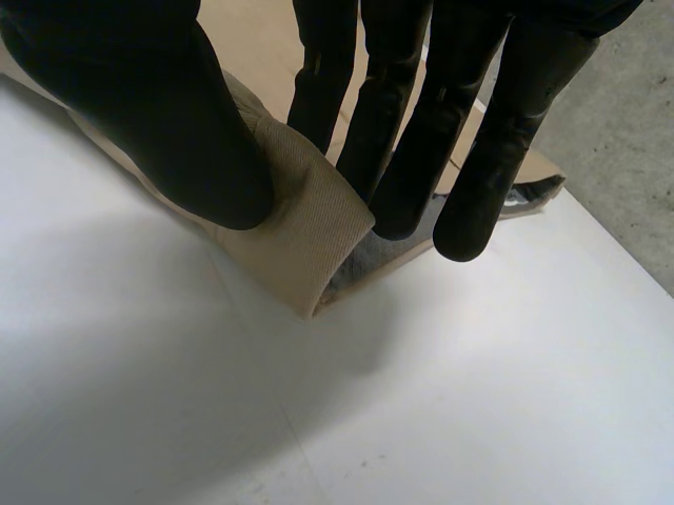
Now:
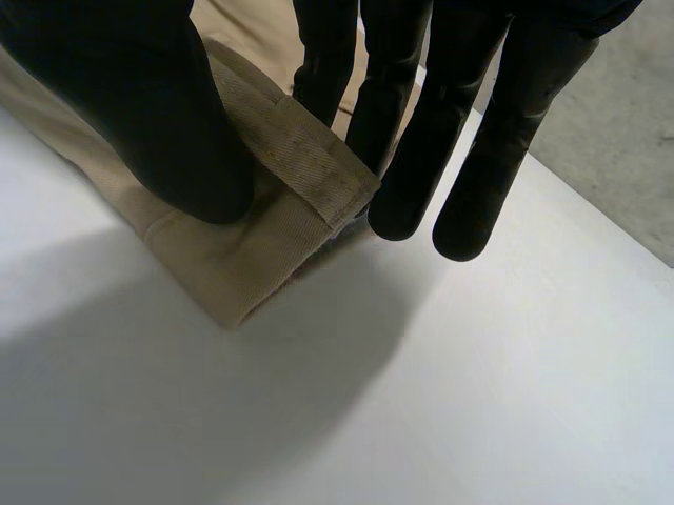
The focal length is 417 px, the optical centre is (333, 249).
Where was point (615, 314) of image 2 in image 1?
out of view
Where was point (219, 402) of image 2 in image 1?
out of view
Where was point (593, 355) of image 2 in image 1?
out of view
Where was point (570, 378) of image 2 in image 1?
out of view
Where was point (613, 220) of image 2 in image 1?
out of view
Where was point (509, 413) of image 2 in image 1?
out of view
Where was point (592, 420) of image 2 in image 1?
out of view
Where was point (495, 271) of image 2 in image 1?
[624, 466]
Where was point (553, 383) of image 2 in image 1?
out of view
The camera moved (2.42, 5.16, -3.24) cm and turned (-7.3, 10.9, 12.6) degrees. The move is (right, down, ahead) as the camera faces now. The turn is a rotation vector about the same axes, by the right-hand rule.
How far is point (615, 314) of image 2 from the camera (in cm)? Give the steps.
In image 1: out of view, so can't triangulate
Depth by eye ~ 41.5 cm
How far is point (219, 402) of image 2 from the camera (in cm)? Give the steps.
In image 1: out of view, so can't triangulate
Depth by eye ~ 22.4 cm
